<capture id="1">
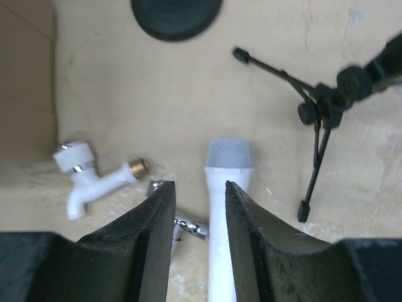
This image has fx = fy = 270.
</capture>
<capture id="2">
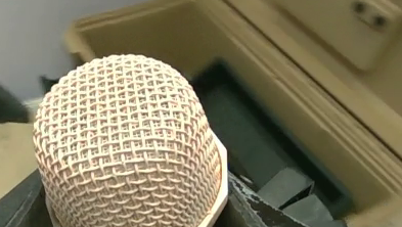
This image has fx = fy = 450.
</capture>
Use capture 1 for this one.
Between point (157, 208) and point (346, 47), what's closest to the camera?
point (157, 208)
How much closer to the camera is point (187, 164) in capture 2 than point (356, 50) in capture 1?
19.5 cm
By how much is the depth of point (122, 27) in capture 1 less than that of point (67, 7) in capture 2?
38.5 cm
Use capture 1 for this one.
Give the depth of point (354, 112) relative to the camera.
around 29.3 cm
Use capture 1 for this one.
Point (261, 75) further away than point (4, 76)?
yep
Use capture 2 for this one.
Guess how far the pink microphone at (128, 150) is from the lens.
around 9.6 cm
